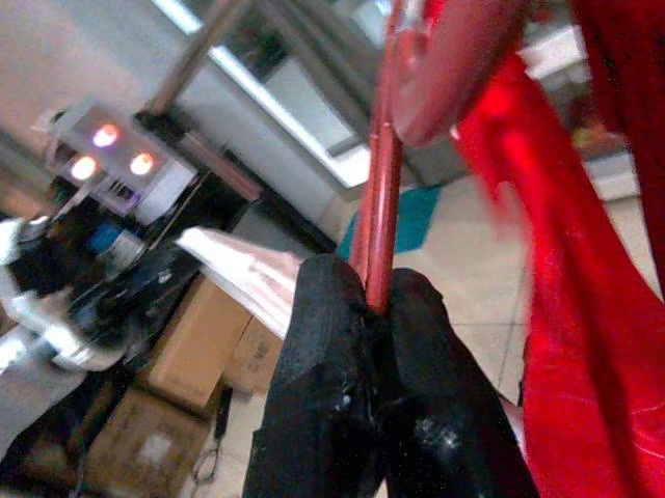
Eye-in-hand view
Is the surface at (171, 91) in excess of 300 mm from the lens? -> yes
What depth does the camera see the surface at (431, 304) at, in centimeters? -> 7.6 cm
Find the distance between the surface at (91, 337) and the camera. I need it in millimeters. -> 306 mm
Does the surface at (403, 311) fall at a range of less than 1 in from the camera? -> no
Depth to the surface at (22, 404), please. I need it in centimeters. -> 30.4 cm
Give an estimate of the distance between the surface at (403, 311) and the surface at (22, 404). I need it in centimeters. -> 34.7 cm
